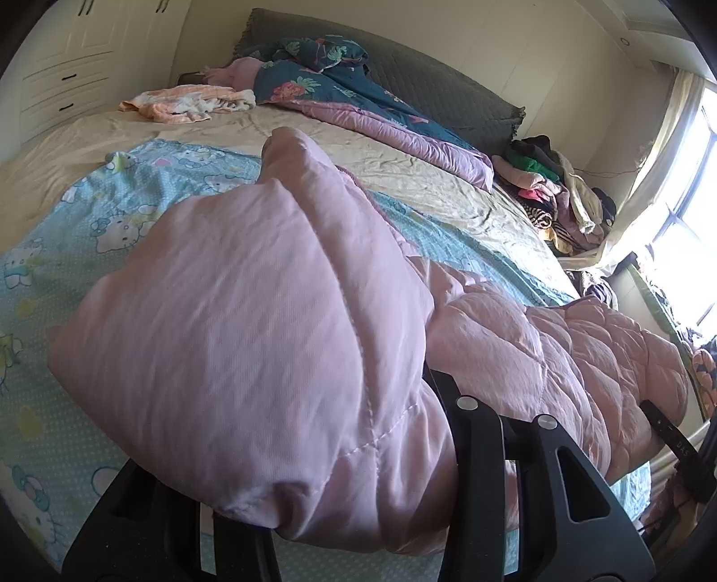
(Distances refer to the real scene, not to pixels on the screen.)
- What's the as-the-crow-flies distance from pixel [587, 229] to pixel [500, 234]? Reply in plain English.
- 119.9 centimeters or so.
- Compute the depth of pixel [500, 234] in camera coordinates. Reply in plain English.
- Maybe 78.6 centimeters.
- does pixel [205, 318] sit closer to the lens than pixel [210, 164] does
- yes
- Give the depth of pixel [514, 232] relative to the camera. Reply in plain English.
- It's about 89.9 centimeters away.
